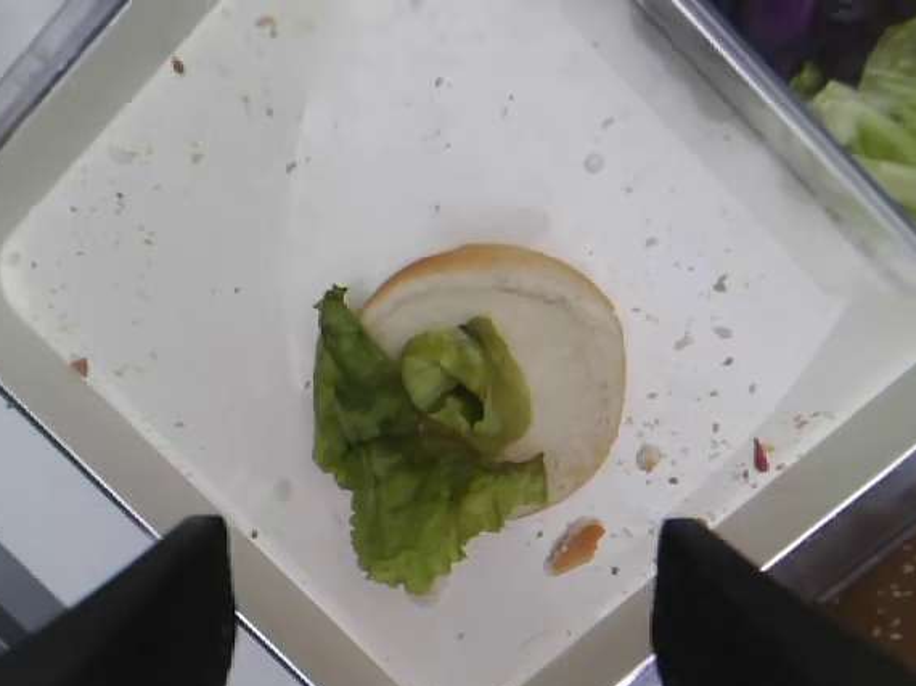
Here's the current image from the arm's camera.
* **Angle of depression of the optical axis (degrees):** 78 deg
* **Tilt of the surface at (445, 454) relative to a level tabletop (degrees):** 29 deg
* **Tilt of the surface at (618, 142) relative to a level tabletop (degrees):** 4 deg
